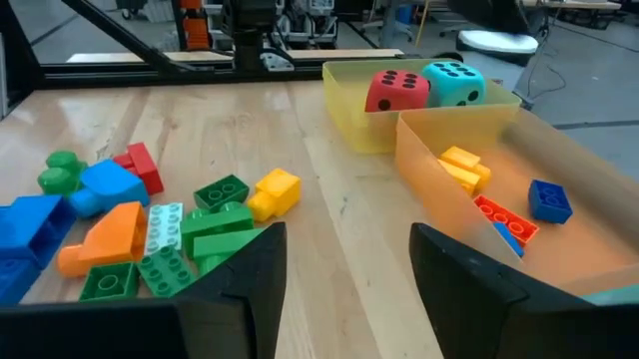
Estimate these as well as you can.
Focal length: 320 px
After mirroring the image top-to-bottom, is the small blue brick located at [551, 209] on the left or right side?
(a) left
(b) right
(b)
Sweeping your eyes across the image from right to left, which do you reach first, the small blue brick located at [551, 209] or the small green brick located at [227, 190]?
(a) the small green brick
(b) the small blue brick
(b)
